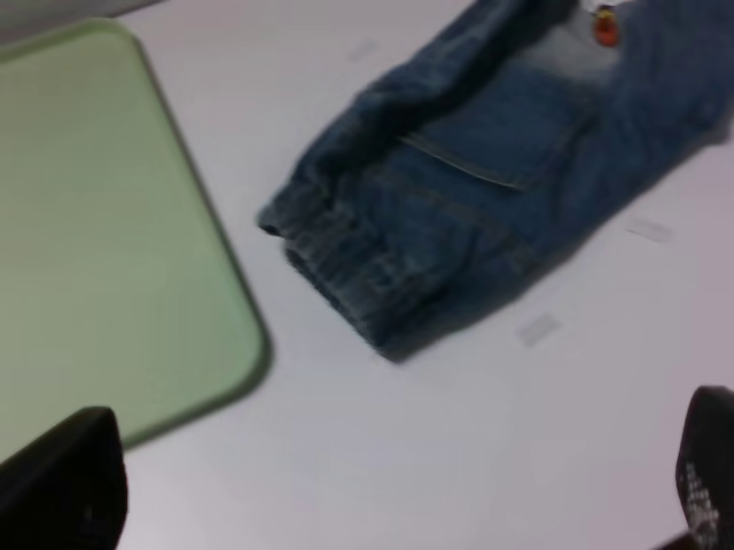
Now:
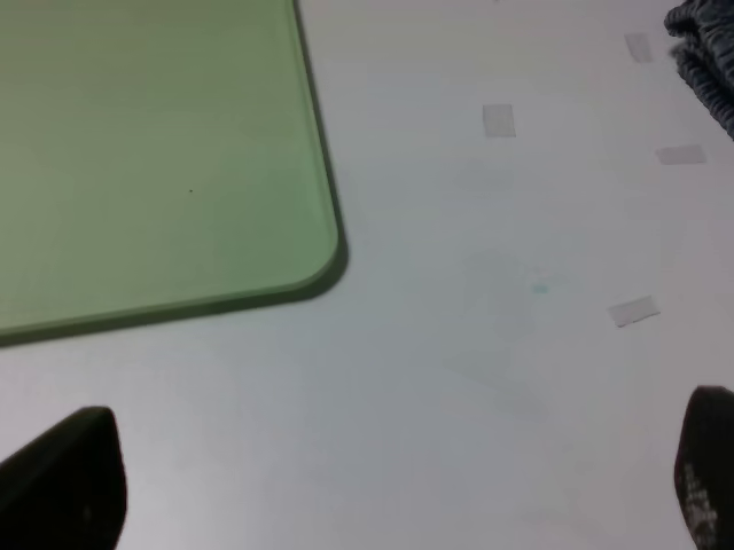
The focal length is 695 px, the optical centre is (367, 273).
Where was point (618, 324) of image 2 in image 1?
[541, 346]
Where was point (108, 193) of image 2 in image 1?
[49, 347]
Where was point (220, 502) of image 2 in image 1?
out of view
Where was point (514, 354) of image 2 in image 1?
[457, 400]
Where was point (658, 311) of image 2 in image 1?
[572, 324]
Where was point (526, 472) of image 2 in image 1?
[493, 508]
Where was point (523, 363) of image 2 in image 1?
[467, 407]
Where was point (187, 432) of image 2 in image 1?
out of view
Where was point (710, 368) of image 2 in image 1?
[627, 365]
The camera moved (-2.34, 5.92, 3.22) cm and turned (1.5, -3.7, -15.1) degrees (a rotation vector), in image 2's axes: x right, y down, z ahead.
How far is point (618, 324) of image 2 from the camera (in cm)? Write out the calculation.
Same point in image 1: (541, 346)
Lens distortion: small
Without the rotation = (541, 346) rotated by (-1.5, 3.7, 15.1) degrees = (562, 415)
Disparity in y = 415 - 324 = 91 px
Pixels from centre = 415 - 273 = 142 px
Depth = (focal length * move down - pixels from centre * move ahead) / disparity = (695 * 5.92 - 142 * 3.22) / 91 = (4114.4 - 457.24) / 91 = 3657.16 / 91 = 40.2 cm
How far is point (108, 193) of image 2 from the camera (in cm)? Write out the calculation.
Same point in image 1: (49, 347)
Lens distortion: small
Without the rotation = (49, 347) rotated by (-1.5, 3.7, 15.1) degrees = (91, 285)
Disparity in y = 285 - 193 = 92 px
Pixels from centre = 285 - 273 = 12 px
Depth = (focal length * move down - pixels from centre * move ahead) / disparity = (695 * 5.92 - 12 * 3.22) / 92 = (4114.4 - 38.64) / 92 = 4075.76 / 92 = 44.3 cm
